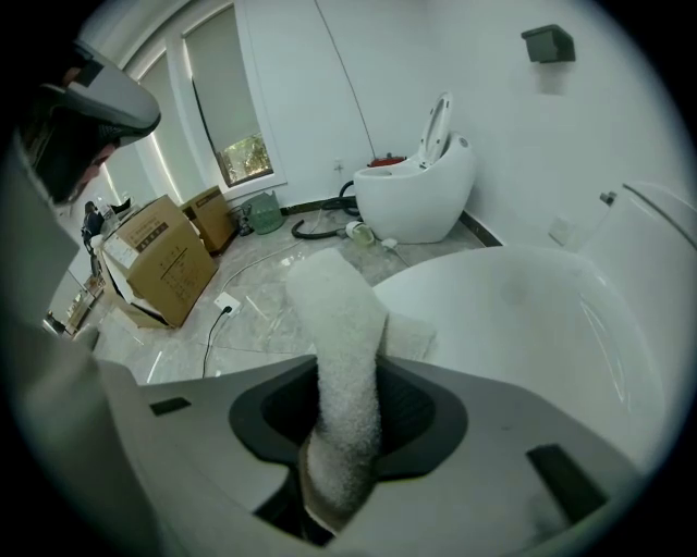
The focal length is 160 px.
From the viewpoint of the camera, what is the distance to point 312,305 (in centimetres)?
10.4

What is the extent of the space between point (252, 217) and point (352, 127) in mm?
1154

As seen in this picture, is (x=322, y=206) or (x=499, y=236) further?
(x=322, y=206)

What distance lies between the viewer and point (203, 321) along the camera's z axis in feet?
2.406

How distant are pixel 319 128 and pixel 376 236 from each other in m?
1.089

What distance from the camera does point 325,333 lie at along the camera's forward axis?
0.313ft

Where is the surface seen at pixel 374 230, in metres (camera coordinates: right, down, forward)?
(0.151, -0.251, 0.980)

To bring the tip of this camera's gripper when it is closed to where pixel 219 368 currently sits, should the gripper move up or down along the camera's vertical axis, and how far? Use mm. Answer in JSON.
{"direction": "down", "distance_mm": 370}

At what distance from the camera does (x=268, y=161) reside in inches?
57.28

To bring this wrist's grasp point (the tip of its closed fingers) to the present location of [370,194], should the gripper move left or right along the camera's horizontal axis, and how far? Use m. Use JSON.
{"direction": "right", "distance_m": 0.118}

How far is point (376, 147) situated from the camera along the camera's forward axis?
1.216m

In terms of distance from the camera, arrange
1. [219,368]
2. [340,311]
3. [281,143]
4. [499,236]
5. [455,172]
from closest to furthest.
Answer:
[340,311], [219,368], [455,172], [499,236], [281,143]

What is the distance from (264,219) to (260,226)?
79 millimetres

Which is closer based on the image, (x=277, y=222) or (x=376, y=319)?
(x=376, y=319)

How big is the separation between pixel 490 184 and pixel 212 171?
8.519ft

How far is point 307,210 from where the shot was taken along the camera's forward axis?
160.4 centimetres

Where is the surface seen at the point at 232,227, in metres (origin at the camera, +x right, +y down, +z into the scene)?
(-1.197, -0.441, 1.437)

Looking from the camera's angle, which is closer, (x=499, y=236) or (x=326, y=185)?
(x=499, y=236)

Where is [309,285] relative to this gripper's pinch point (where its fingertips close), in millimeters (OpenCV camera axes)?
(-20, -43, 4)

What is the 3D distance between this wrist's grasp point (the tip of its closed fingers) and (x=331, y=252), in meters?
0.069

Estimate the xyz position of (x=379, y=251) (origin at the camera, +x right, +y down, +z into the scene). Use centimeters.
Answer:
(17.8, -11.3, 95.5)

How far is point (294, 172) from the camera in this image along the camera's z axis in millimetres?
1375

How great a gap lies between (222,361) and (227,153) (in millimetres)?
2080

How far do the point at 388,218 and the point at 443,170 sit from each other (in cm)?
36.6

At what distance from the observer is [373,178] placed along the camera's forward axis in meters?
0.741

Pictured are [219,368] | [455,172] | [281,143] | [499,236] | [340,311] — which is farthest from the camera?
[281,143]

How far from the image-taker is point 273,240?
1263 millimetres
